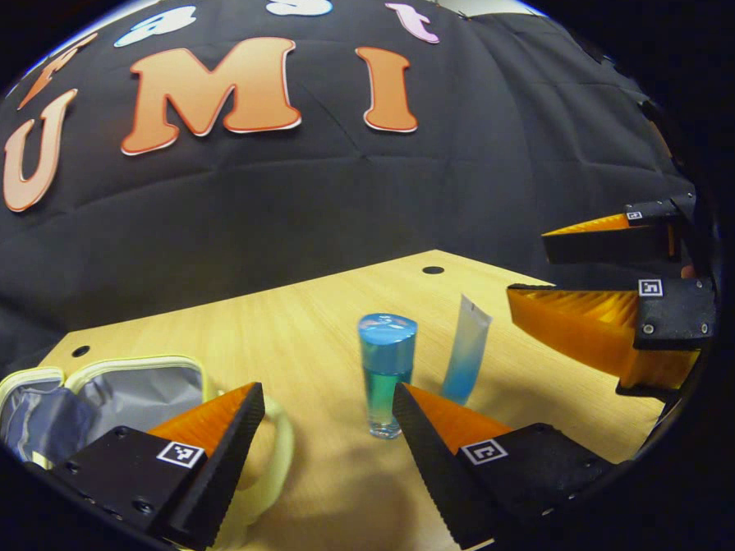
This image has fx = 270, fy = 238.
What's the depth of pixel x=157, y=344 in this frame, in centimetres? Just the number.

36.6

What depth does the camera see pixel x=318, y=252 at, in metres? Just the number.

0.634

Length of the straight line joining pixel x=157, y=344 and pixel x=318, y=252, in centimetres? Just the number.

44.1

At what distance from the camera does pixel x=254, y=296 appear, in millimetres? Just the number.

572

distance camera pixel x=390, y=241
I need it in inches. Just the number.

29.3

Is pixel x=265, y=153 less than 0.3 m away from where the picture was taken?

No.

